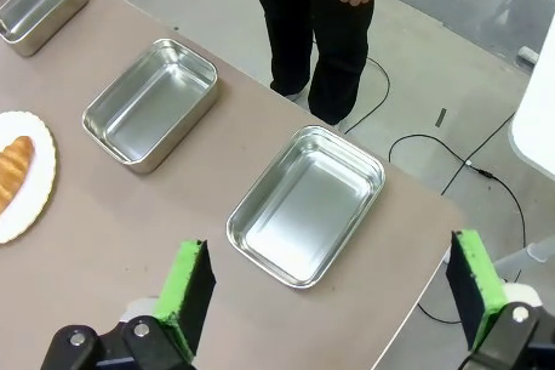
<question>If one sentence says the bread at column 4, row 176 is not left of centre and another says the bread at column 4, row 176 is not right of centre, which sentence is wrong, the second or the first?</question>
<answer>The first.</answer>
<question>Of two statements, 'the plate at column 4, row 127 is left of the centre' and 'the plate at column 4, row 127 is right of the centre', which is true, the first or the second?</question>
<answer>The first.</answer>
